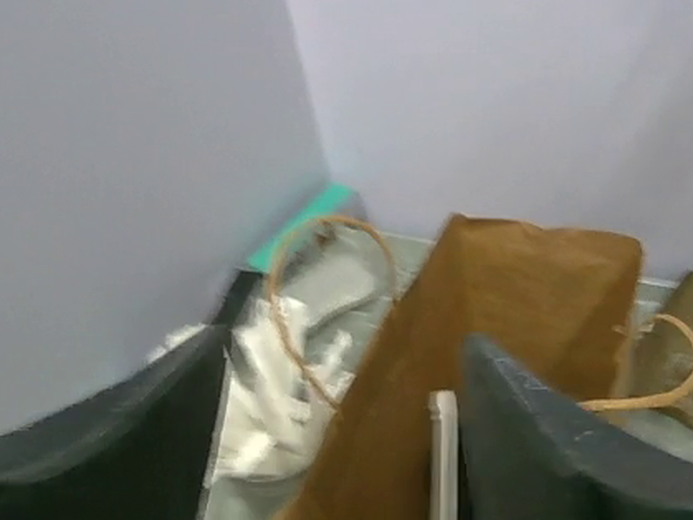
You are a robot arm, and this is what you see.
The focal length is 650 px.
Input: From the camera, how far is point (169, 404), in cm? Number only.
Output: 10.7
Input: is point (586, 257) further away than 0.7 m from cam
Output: No.
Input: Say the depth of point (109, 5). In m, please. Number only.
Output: 0.590
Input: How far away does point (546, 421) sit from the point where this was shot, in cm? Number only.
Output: 9.0
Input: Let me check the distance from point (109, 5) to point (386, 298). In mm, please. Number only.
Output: 444
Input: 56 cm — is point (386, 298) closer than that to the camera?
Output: No.
